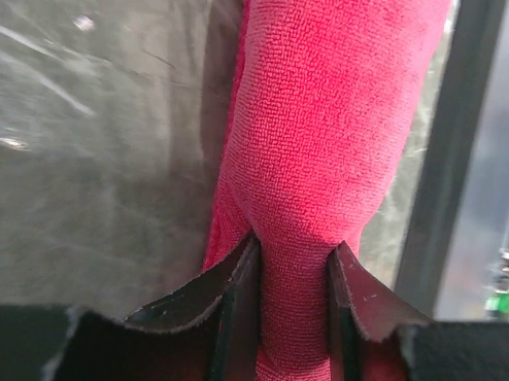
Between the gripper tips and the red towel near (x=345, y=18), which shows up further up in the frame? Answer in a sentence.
In the frame, the red towel near (x=345, y=18) appears further up.
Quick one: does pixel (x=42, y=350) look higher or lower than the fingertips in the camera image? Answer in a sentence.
In the camera image, pixel (x=42, y=350) appears lower than the fingertips.
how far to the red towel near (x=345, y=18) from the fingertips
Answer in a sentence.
Distance is 0.078 meters.
